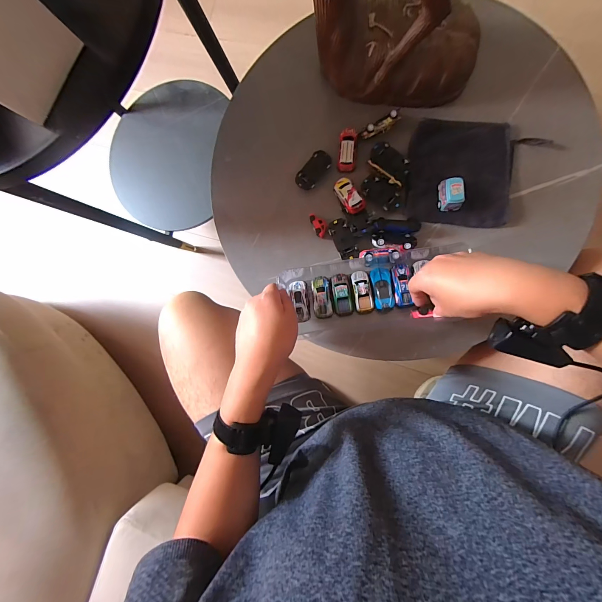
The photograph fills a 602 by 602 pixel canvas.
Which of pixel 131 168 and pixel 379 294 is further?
pixel 131 168

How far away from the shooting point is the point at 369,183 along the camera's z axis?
45.6 cm

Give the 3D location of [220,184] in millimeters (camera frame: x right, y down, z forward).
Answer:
(-139, -200, 504)

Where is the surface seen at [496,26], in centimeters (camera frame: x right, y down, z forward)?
(28.9, -40.5, 43.4)

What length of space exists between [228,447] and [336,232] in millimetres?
329

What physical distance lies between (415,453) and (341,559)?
15.0 cm

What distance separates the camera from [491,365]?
475 millimetres

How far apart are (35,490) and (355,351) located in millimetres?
611

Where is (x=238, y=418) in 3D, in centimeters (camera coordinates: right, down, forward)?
(-7.1, 13.3, 33.3)

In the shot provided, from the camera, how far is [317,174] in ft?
1.527

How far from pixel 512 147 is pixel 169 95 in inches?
31.94

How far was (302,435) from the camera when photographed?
46.1 centimetres

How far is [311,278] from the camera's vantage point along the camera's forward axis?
18.33 inches

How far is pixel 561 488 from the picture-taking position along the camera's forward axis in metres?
0.270

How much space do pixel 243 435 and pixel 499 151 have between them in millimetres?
521

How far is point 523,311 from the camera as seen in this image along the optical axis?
271 millimetres

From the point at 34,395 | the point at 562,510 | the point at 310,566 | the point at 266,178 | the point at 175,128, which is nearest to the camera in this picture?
the point at 310,566

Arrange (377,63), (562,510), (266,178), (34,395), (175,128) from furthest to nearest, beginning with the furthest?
(175,128)
(34,395)
(266,178)
(377,63)
(562,510)

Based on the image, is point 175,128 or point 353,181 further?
point 175,128

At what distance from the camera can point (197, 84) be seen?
0.765 meters

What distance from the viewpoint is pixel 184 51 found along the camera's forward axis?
878 mm

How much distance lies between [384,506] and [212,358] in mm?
323

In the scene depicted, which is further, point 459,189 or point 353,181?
point 353,181
